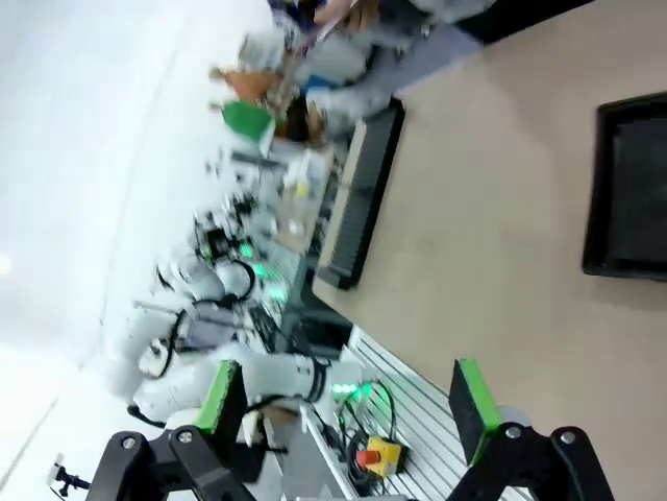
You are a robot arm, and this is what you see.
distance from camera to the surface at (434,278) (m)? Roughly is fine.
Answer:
About 0.62 m from the camera.
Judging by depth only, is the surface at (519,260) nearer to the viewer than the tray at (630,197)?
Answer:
Nope.
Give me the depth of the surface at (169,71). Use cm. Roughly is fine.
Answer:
469 cm or so.
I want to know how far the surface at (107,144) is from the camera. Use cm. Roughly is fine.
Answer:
451 cm, roughly.
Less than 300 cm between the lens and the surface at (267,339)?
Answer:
Yep.
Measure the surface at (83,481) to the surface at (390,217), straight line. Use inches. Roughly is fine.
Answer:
Looks like 32 in.
